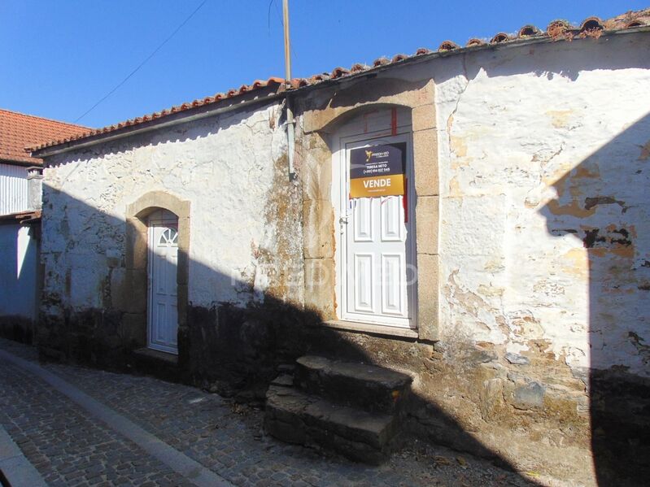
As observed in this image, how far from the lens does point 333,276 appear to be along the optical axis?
16.1 ft

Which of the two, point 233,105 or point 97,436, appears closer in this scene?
point 97,436

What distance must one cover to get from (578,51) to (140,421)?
18.1 feet

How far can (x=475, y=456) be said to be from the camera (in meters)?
3.73

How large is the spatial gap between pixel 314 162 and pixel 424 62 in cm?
152

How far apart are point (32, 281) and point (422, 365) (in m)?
9.64

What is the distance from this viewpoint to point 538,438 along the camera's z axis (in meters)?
3.52

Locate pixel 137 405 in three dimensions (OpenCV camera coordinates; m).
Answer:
(-2.29, 1.98, 5.42)

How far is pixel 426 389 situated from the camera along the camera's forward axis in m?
4.03

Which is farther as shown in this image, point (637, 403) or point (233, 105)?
point (233, 105)

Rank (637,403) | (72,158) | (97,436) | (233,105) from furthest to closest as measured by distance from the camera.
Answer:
(72,158) → (233,105) → (97,436) → (637,403)

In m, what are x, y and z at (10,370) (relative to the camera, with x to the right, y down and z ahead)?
(-5.30, 2.13, 7.44)

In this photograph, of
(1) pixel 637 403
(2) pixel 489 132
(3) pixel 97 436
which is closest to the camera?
(1) pixel 637 403

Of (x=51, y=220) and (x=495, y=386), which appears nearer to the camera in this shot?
(x=495, y=386)

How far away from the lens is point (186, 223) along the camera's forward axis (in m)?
6.10

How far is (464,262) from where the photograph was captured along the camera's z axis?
3.88m

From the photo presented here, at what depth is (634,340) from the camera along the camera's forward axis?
3.22 meters

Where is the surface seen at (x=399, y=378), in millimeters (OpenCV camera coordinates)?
(662, 1208, 3959)

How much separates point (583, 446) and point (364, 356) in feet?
6.37

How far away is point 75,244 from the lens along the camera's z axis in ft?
25.4

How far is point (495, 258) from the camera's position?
147 inches

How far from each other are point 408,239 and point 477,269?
2.70 feet

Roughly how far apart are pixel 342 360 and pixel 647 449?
8.32ft
